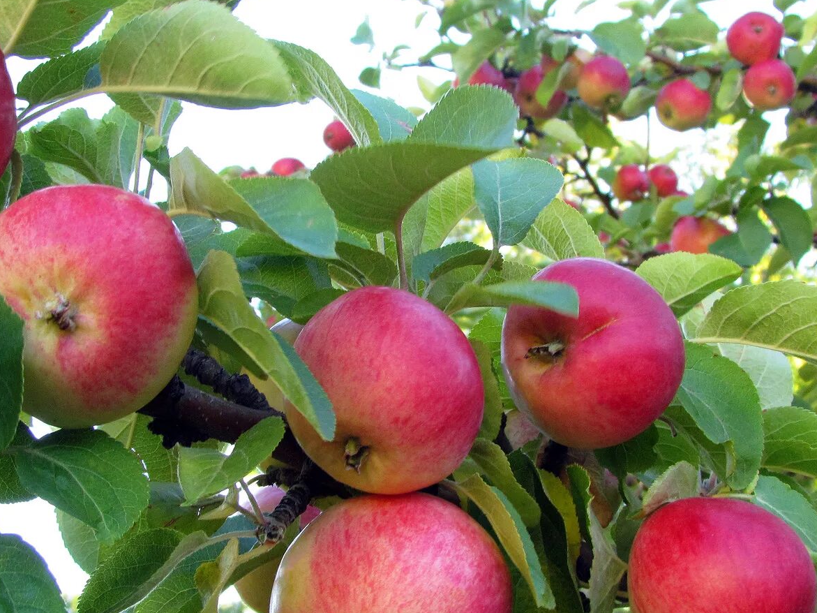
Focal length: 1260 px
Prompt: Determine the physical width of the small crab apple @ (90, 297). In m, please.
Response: 0.062 m.

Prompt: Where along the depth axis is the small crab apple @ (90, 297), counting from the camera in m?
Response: 0.321 m.

